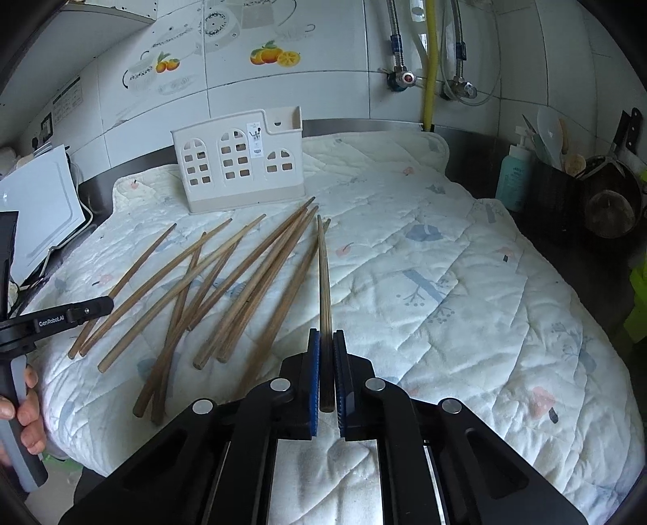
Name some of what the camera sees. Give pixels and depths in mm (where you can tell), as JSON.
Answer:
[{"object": "white board", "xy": [37, 202]}, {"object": "dark utensil pot", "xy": [607, 198]}, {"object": "white quilted mat", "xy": [445, 283], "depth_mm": 193}, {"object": "yellow hose", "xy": [431, 61]}, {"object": "cream utensil holder", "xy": [239, 162], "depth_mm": 311}, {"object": "teal bottle", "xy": [514, 178], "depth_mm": 318}]

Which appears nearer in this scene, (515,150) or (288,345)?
(288,345)

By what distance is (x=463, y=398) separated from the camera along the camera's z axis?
0.111 metres

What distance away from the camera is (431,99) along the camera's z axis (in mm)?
379

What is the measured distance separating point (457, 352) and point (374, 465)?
8.8 cm

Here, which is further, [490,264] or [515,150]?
[515,150]

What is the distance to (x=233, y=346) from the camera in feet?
0.499

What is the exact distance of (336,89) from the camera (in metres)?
0.393

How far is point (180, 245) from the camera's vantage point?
27.1 cm

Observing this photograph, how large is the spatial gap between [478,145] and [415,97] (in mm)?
177

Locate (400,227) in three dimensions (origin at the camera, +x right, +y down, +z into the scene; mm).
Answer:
(88, -54, 272)

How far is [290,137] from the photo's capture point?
1.000ft

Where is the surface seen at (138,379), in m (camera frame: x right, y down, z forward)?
(-0.131, 0.074, 0.128)

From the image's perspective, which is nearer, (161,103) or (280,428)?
(280,428)

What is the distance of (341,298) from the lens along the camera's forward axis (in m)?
0.187

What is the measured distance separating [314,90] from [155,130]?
1.221ft

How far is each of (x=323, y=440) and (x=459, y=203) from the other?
1.181ft

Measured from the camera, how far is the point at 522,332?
140 mm
